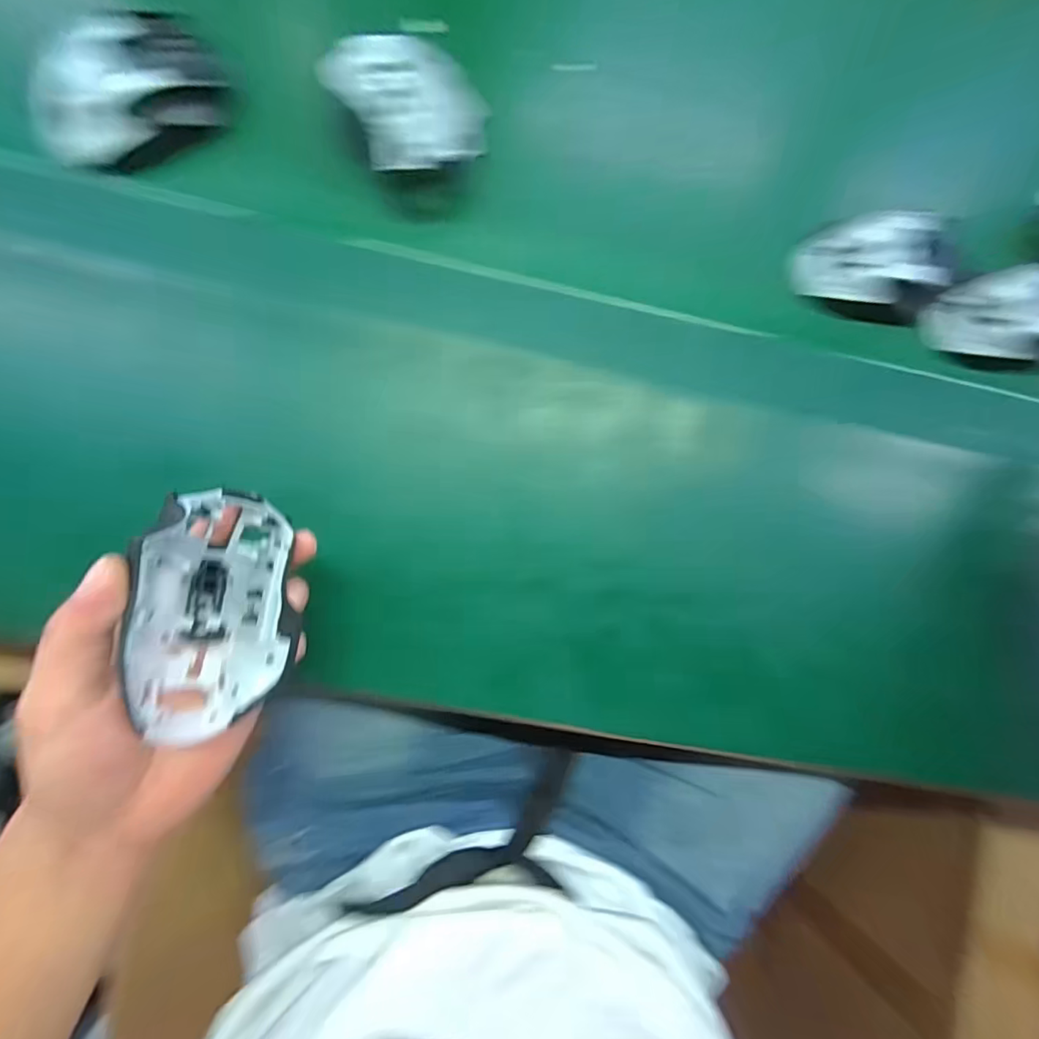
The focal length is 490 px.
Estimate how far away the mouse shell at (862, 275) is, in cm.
35.7
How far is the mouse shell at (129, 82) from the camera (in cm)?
32.1
